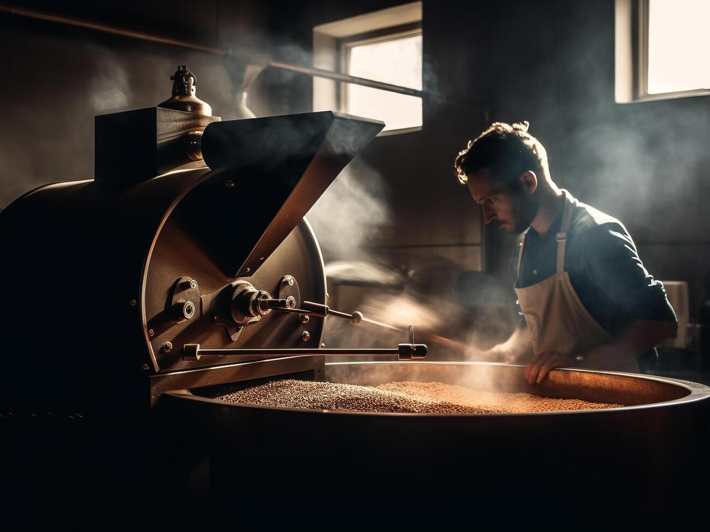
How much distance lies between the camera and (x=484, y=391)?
7.12 feet

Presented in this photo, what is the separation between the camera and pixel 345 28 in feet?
19.5

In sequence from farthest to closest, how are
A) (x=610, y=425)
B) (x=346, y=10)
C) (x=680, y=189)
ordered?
(x=346, y=10), (x=680, y=189), (x=610, y=425)

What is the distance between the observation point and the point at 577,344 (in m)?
2.62

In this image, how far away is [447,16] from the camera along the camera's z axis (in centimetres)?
516

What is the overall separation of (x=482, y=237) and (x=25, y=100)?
3.05 m

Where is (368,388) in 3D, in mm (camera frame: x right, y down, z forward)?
(33, 297, 1799)

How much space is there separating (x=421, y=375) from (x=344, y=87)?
4308 millimetres

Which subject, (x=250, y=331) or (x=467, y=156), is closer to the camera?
(x=250, y=331)

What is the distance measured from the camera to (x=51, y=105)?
4758 mm

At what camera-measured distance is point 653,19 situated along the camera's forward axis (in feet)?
14.6

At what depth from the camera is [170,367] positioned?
1657mm

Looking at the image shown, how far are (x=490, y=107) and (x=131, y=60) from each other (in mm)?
2526

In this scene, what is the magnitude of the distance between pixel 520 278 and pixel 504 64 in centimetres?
251

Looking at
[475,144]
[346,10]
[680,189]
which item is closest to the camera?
[475,144]

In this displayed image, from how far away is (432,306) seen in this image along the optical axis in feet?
16.6

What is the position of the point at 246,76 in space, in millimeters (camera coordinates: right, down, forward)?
(-612, -1069, 4169)

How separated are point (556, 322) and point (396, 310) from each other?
9.09 feet

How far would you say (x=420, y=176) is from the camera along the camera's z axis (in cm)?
538

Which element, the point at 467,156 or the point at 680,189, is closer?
the point at 467,156

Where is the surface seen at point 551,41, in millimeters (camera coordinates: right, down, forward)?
(1227, -1406, 4672)

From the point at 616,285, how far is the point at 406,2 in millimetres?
3583
